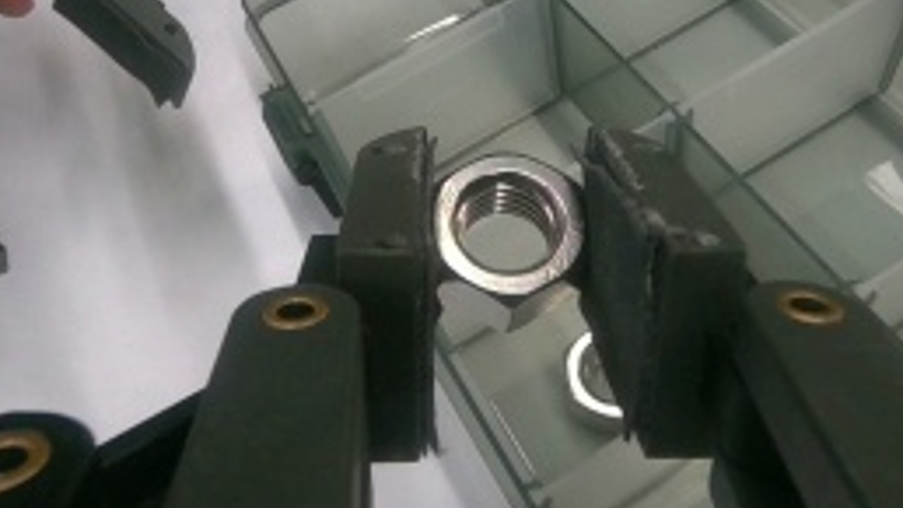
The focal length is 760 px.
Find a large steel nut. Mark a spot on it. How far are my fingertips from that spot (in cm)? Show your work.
Where the fingertips would meet: pixel (514, 261), depth ≈ 11.2 cm
Large steel nut: pixel (509, 187), depth ≈ 10.3 cm
Ahead = object depth - fingertip depth = 10.3 - 11.2 = -0.9 cm
Right of the fingertips ≈ -0.1 cm
Down from the fingertips ≈ -1.0 cm
Straight-line distance = √(ahead² + right² + down²) = √((-0.9)² + (-0.1)² + (-1.0)²) = 1.3 cm
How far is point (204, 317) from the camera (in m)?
0.199
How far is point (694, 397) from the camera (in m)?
0.080
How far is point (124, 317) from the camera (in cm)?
20.4
